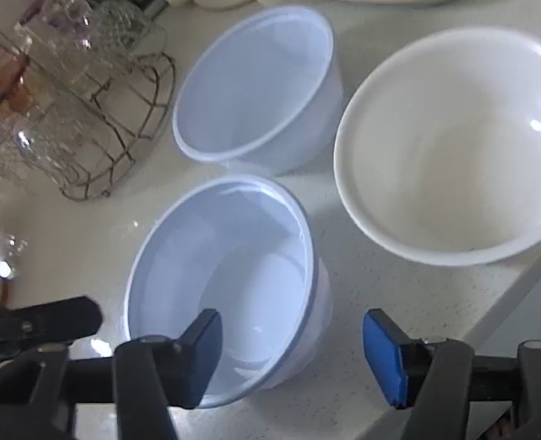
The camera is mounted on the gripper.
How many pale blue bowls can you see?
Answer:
You can see two pale blue bowls.
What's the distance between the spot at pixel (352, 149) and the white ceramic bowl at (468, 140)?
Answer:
I'd say 7 centimeters.
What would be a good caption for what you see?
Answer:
Bowls sit on a pale surface beside a wire rack and some clear glassware.
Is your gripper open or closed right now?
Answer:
It is open.
